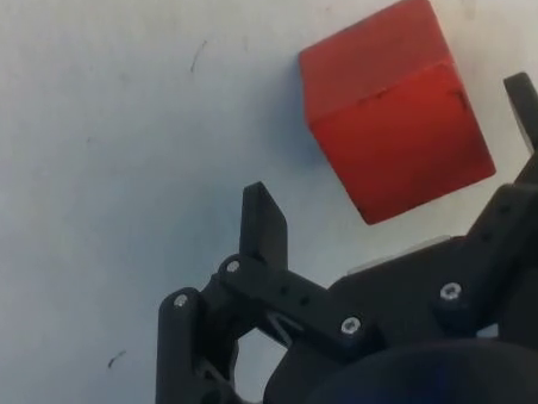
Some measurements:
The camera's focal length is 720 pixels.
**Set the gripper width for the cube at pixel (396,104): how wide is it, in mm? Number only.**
47

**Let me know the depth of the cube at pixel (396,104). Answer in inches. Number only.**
8.8

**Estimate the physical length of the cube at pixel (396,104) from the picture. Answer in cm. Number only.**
6.8

